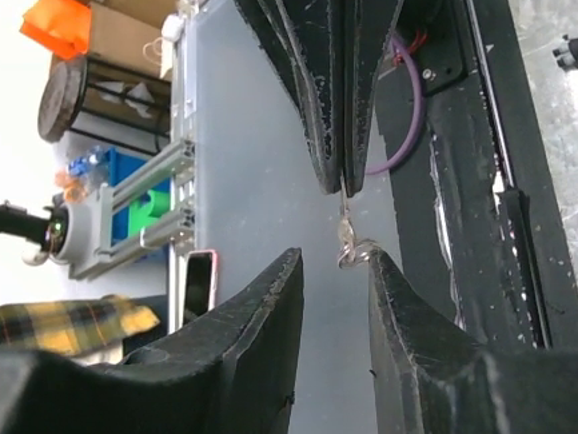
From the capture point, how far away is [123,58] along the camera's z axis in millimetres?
2261

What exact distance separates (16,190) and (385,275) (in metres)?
2.323

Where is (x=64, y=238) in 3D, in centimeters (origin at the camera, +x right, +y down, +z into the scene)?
(-40.4, 3.8, 100.7)

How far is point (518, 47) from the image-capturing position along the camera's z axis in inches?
17.66

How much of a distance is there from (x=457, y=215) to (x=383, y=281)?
37.5 cm

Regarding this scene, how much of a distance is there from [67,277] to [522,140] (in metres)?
0.998

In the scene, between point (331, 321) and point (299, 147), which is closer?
point (331, 321)

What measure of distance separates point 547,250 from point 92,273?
0.879 m

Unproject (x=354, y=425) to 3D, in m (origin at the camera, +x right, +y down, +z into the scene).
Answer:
(0.065, 0.205, 0.520)

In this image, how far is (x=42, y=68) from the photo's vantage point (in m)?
2.331

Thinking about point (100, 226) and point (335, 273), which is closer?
point (335, 273)

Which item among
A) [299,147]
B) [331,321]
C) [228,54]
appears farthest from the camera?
[228,54]

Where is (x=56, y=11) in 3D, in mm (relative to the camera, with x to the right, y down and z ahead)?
(-938, -837, 2213)

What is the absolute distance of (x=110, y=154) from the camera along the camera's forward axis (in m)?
2.067

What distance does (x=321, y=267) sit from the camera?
59.3 centimetres

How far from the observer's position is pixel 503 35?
46.3 cm

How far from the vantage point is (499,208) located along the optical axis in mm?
435

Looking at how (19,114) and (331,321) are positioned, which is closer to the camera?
(331,321)

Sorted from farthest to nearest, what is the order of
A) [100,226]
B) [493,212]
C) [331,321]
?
[100,226] → [331,321] → [493,212]

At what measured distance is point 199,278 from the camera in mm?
780

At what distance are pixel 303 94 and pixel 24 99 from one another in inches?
95.21

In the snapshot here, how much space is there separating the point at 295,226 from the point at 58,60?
2.039 m

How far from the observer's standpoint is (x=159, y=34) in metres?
2.376
